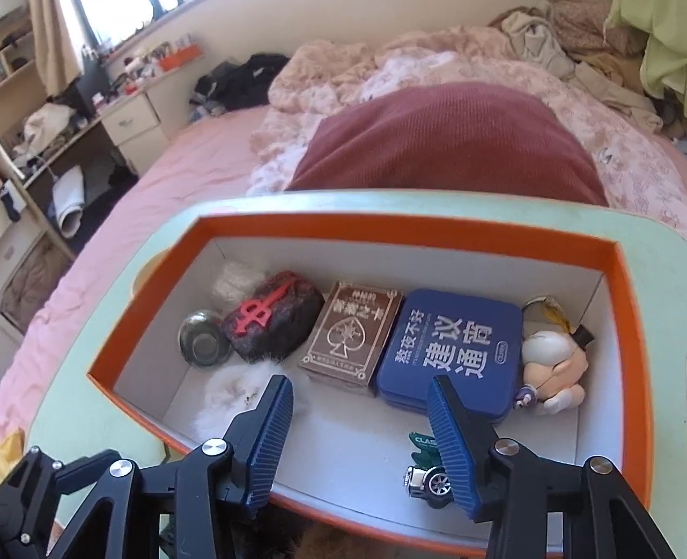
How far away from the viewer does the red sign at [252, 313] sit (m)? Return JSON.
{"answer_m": 0.180}
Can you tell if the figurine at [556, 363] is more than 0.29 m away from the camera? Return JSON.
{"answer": false}
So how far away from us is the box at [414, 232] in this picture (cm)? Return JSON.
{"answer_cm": 15.2}
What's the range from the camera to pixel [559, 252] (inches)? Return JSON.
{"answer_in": 5.0}
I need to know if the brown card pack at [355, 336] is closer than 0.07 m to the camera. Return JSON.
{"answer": false}
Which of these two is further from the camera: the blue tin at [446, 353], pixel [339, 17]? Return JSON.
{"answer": "pixel [339, 17]"}
